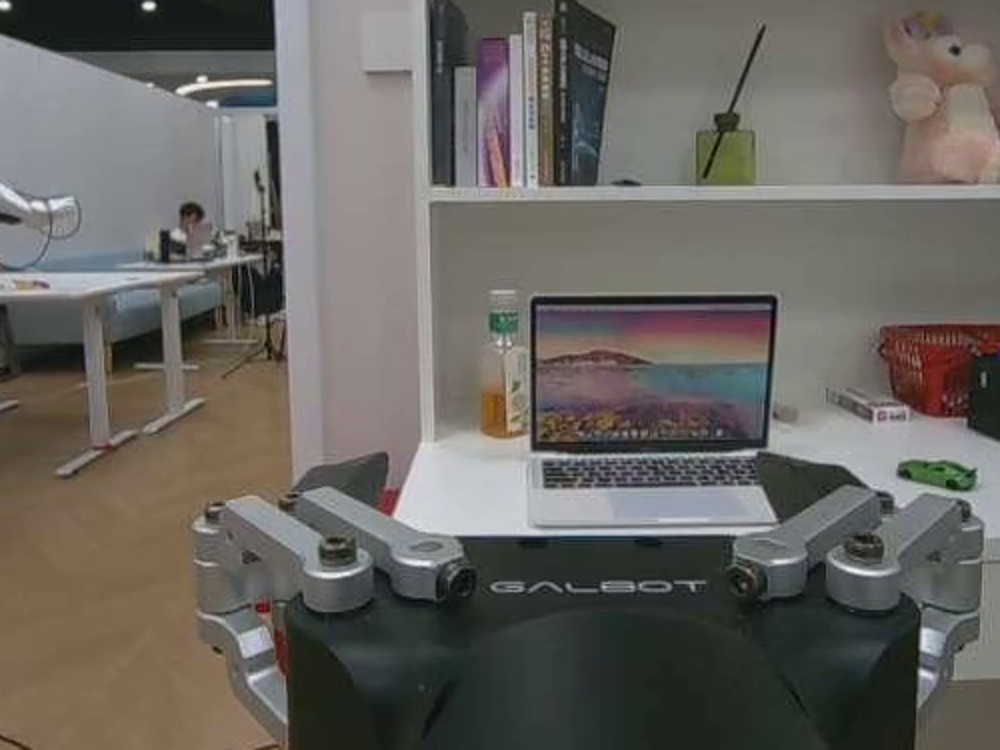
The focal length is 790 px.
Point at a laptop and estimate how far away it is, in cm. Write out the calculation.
Pixel: (647, 385)
Edges: (533, 411), (769, 411)
Span in pixels = 769 - 533 = 236 px
True span: about 29.4 cm
Distance = focal length * true span / span in pixels = 790 * 29.4 / 236 = 98.4 cm
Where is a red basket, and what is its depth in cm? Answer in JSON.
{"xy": [927, 357], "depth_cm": 115.7}
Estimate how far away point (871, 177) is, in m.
1.294
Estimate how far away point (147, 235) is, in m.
5.638
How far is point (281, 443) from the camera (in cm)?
324.5
